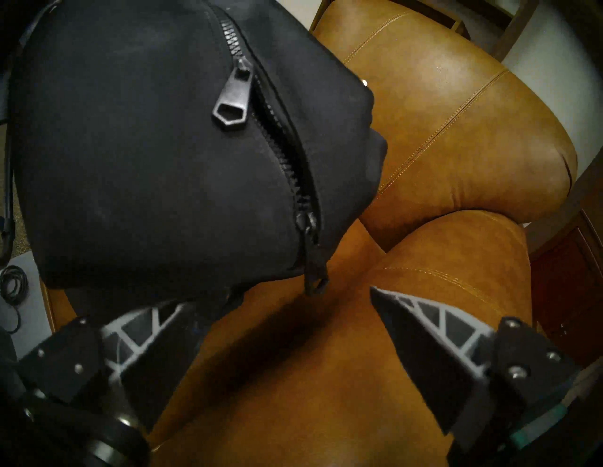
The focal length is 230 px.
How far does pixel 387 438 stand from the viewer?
112mm

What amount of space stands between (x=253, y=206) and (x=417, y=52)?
0.585m

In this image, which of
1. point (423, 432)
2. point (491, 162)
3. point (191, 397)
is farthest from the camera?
point (491, 162)

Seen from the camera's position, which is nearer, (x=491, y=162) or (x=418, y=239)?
(x=418, y=239)

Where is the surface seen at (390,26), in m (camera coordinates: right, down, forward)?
(0.224, -0.492, 0.471)

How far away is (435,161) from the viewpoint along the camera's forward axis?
0.437 m

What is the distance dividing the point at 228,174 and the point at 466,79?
56.2 cm

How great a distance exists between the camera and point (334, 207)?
0.111 m

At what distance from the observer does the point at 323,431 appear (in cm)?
11.9

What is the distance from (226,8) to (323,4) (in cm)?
179.1

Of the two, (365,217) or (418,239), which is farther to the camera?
(365,217)

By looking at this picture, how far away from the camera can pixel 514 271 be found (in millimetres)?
289

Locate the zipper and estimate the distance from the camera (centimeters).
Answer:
(277, 130), 10.5 centimeters

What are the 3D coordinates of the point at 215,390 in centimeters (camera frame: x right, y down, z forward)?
(-8.4, 16.4, 21.0)

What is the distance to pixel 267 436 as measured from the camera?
12.2 centimetres

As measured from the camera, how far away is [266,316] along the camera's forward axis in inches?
10.73

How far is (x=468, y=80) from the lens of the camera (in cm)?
39.6

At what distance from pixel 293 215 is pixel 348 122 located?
0.061 m
